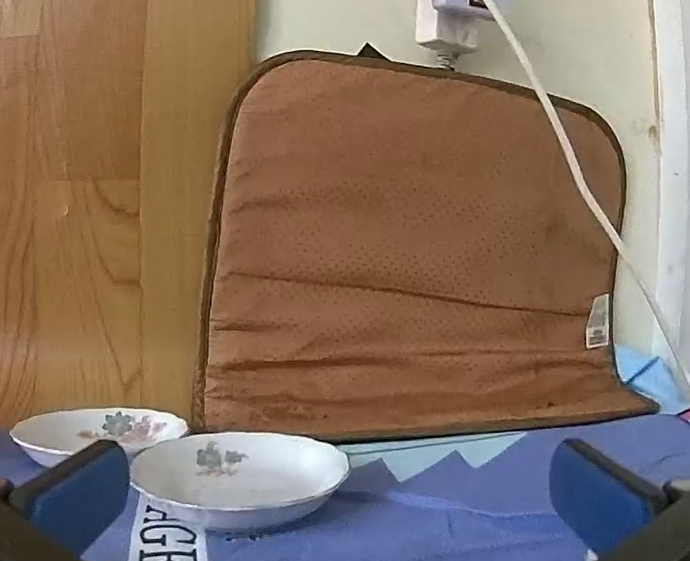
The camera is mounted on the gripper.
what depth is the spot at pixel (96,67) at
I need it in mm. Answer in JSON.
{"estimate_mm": 456}
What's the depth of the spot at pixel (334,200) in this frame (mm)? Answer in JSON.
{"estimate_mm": 495}
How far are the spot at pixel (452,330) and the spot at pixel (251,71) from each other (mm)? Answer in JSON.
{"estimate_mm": 264}
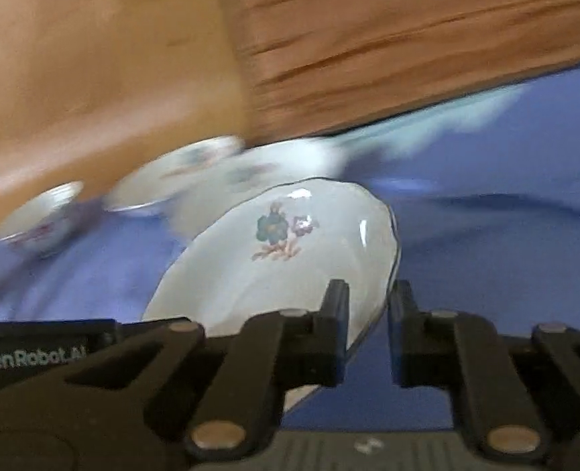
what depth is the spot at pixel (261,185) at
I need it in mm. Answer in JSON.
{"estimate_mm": 357}
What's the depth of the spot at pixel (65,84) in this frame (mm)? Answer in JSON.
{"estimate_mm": 487}
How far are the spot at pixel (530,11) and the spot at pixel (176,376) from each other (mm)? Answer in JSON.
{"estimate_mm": 453}
